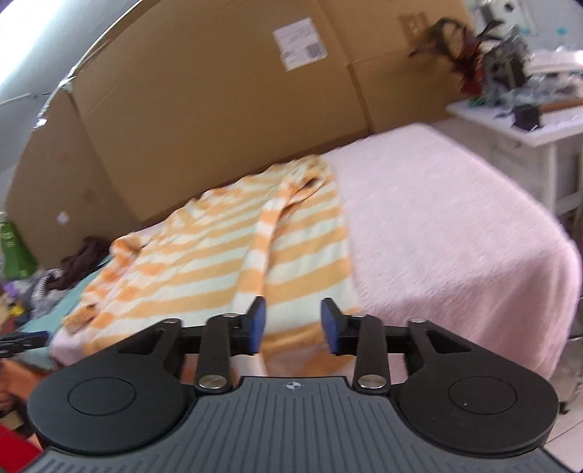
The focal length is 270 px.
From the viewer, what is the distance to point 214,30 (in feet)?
1.30

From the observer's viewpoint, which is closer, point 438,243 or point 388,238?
point 438,243

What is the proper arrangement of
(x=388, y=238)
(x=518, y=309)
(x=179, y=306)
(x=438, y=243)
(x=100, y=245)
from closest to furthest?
(x=518, y=309), (x=438, y=243), (x=388, y=238), (x=179, y=306), (x=100, y=245)

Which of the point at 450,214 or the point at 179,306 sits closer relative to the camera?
the point at 450,214

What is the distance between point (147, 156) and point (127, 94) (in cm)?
17.1

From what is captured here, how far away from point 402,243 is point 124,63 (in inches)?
26.95

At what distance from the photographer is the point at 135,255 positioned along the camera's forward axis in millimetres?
504

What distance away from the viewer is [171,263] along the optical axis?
0.36 m

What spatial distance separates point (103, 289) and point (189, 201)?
30.4 cm

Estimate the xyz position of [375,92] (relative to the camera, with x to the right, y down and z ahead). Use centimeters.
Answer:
(15.7, -28.9, 44.7)

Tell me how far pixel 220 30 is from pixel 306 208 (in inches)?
16.45

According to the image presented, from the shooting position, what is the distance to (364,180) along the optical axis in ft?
1.02

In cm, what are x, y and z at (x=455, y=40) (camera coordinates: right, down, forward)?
(32.7, -41.1, 35.6)

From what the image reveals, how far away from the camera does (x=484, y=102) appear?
0.36 meters

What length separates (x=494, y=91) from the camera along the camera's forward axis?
1.037ft

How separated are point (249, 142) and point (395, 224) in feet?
1.37

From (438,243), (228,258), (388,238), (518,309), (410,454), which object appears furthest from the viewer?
(228,258)

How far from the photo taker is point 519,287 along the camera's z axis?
121 mm

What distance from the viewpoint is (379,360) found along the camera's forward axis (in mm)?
67

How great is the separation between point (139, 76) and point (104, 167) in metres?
0.28

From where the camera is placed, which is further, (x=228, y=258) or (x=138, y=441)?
(x=228, y=258)

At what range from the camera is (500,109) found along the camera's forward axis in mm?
310

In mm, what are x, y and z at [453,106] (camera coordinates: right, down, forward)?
(321, -275, 424)
